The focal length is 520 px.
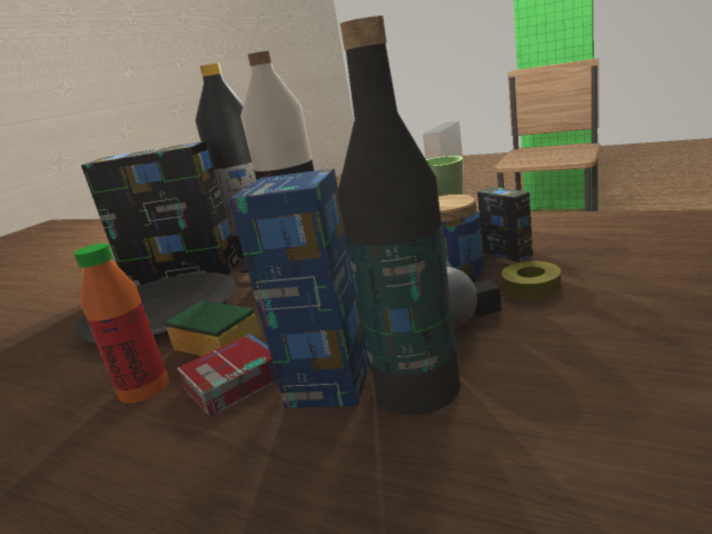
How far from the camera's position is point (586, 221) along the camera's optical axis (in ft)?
2.546

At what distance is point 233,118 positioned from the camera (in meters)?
0.821

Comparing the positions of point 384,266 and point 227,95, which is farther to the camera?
point 227,95

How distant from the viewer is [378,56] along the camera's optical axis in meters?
0.352

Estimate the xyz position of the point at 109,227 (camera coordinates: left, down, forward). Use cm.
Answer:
(37.5, -6.0, 80.4)

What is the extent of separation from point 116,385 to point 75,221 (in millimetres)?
1104

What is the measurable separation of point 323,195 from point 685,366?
0.330 m

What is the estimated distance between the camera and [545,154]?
8.115 ft

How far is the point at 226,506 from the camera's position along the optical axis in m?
0.372

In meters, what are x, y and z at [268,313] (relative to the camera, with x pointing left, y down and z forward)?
(0.072, 0.038, 0.432)

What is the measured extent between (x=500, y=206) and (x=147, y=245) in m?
0.530

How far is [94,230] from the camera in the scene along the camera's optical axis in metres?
1.307

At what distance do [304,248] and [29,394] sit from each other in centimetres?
39.2

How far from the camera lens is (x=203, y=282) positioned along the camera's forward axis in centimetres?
78.7

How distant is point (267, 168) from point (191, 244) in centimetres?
17.6

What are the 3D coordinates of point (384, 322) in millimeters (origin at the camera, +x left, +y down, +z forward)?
(-22, 42, 401)

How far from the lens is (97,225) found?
1363 mm

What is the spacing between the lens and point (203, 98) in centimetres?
82.5

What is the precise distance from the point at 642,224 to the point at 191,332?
62.3cm

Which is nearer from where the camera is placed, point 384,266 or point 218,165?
point 384,266
